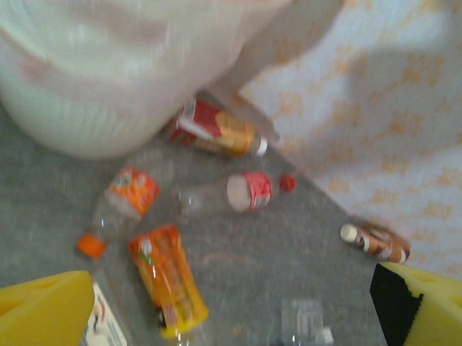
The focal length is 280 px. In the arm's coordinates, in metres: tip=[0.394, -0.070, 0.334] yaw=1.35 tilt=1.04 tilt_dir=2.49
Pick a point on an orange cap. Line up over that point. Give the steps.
Orange cap: at (90, 245)
Spot straight below the gripper: (79, 300)
Gap right in the image: about -0.004 m
Gap up in the image: about 0.058 m
Image right, in the arm's axes = (cos(yaw), sin(yaw)) = (cos(1.35), sin(1.35)) = (0.219, 0.976)
Image up, in the arm's axes = (-sin(yaw), cos(yaw)) = (-0.976, 0.219)
Move = gap right * image right + gap up * image up = -0.004 * (0.219, 0.976) + 0.058 * (-0.976, 0.219) = (-0.057, 0.009) m
Goal = tip + move = (0.394, -0.070) + (-0.057, 0.009) = (0.337, -0.061) m
Distance to move = sqrt((-0.057)^2 + 0.009^2) = 0.058 m
Lined up before moving (within 0.02 m)? 0.058 >= 0.02, so no
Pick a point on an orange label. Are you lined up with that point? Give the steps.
Orange label: at (132, 184)
Spot straight below the gripper: (79, 300)
Gap right in the image: about 0.027 m
Gap up in the image: about 0.132 m
Image right, in the arm's axes = (cos(yaw), sin(yaw)) = (cos(1.35), sin(1.35)) = (0.219, 0.976)
Image up, in the arm's axes = (-sin(yaw), cos(yaw)) = (-0.976, 0.219)
Move = gap right * image right + gap up * image up = 0.027 * (0.219, 0.976) + 0.132 * (-0.976, 0.219) = (-0.123, 0.055) m
Goal = tip + move = (0.394, -0.070) + (-0.123, 0.055) = (0.271, -0.015) m
Distance to move = sqrt((-0.123)^2 + 0.055^2) = 0.135 m
Lined up (within 0.02 m)? 0.135 >= 0.02, so no
